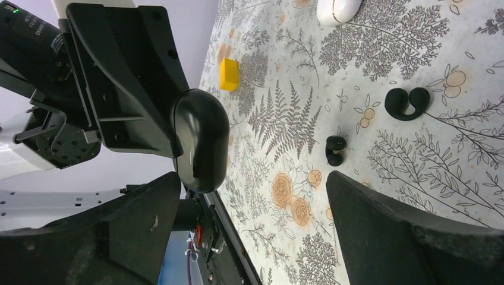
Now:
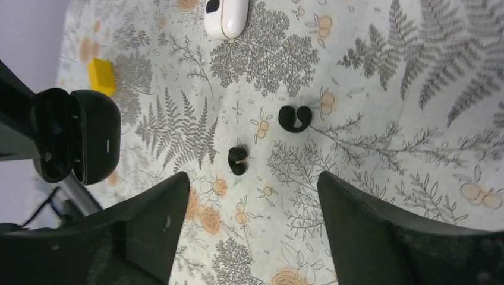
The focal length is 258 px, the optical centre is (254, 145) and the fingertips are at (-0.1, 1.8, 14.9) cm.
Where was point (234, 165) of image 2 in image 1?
[330, 156]
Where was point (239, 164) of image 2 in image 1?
[336, 154]
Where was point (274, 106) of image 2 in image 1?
[383, 91]
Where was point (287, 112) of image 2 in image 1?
[396, 97]
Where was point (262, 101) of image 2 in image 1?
[370, 87]
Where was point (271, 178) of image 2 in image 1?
[371, 173]
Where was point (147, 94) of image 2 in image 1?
[261, 87]
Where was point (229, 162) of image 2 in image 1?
[326, 152]
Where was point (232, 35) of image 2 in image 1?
[343, 19]
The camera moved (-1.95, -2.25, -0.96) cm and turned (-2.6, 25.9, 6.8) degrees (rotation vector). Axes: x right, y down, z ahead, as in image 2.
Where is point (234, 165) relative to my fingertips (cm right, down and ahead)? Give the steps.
Match in image 1: (330, 156)
Lens distortion: small
Without the rotation = (330, 156) rotated by (2.6, -25.9, -6.8) degrees = (211, 142)
Disparity in x = 211 - 234 = -23 px
Pixels from centre = 211 - 254 = -43 px
Depth = (focal length × move right - pixels from centre × move ahead) / disparity = (258 × (-1.95) - (-43) × (-0.96)) / (-23) = (-503.1 - 41.28) / (-23) = -544.38 / (-23) = 23.7 cm
Right of the camera = (x - centre x) × depth / focal length = (234 - 254) × 23.7 / 258 = -1.8 cm
Down from the camera = (y - centre y) × depth / focal length = (165 - 145) × 23.7 / 258 = 1.8 cm
Offset = (right, down, depth) - fingertips = (-1.8, 1.8, 23.7) - (-0.1, 1.8, 14.9) = (-1.7, 0.0, 8.8) cm
Is that point where the fingertips would close? no
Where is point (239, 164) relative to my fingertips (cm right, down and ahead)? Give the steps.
Match in image 1: (336, 154)
Lens distortion: small
Without the rotation = (336, 154) rotated by (2.6, -25.9, -6.8) degrees = (217, 139)
Disparity in y = 139 - 164 = -25 px
Pixels from centre = 139 - 145 = -6 px
Depth = (focal length × move down - pixels from centre × move ahead) / disparity = (258 × (-2.25) - (-6) × (-0.96)) / (-25) = (-580.5 - 5.76) / (-25) = -586.26 / (-25) = 23.5 cm
Right of the camera = (x - centre x) × depth / focal length = (239 - 254) × 23.5 / 258 = -1.4 cm
Down from the camera = (y - centre y) × depth / focal length = (164 - 145) × 23.5 / 258 = 1.7 cm
Offset = (right, down, depth) - fingertips = (-1.4, 1.7, 23.5) - (-0.1, 1.8, 14.9) = (-1.3, -0.1, 8.6) cm
Is that point where the fingertips would close? no
